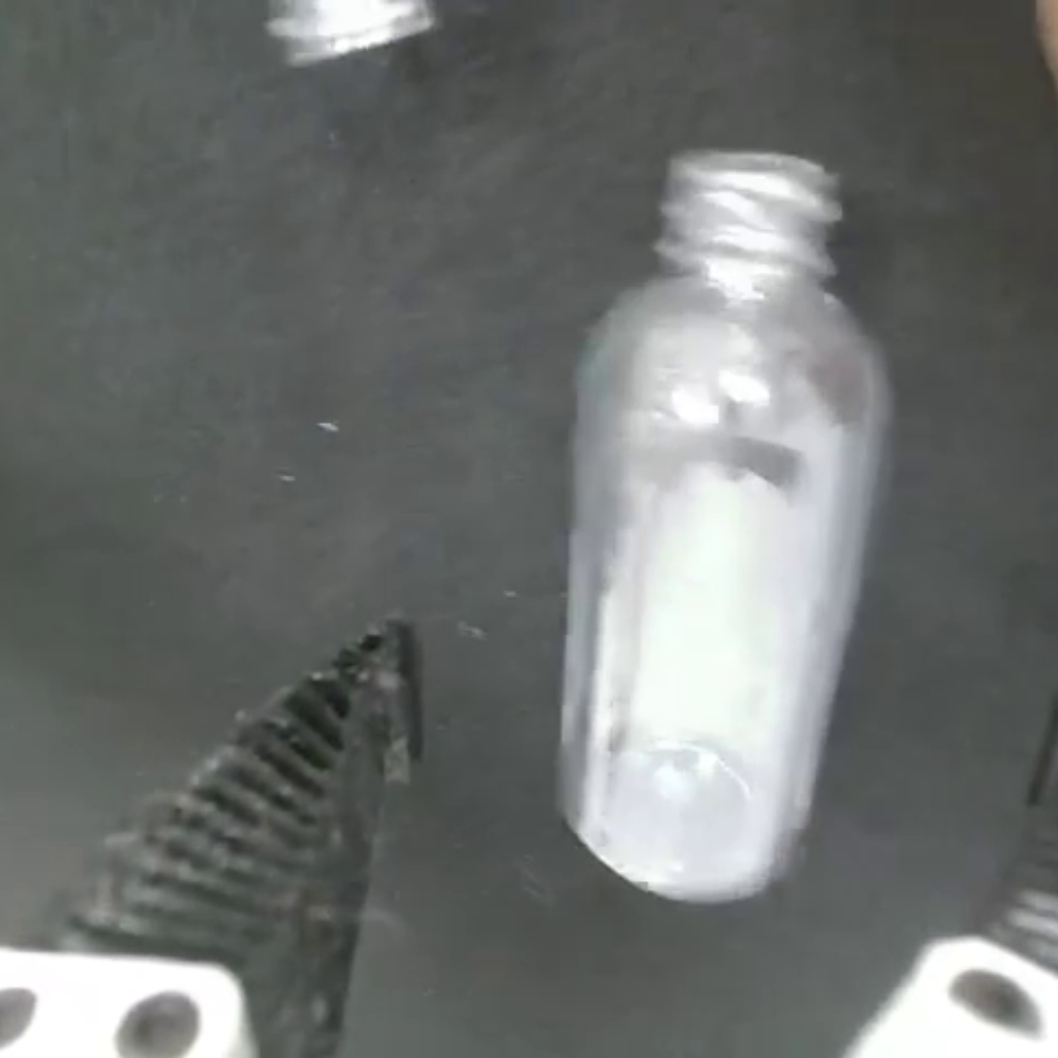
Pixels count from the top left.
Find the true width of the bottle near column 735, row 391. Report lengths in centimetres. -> I'd estimate 5.1 centimetres.
